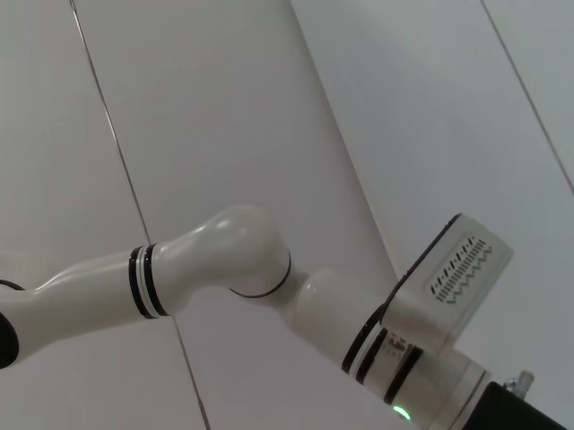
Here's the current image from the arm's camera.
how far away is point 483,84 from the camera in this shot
Somewhere near 655 millimetres.

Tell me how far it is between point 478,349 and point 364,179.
Around 319 millimetres, point to point.

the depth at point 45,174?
The depth is 838 millimetres.

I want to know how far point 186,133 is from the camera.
Somewhere near 905 millimetres.

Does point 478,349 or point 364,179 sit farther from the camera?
Point 364,179 is the more distant one.

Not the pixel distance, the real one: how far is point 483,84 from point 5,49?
roughly 724 millimetres

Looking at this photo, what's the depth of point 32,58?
Somewhere near 875 millimetres.

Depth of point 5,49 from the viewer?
Around 868 millimetres.

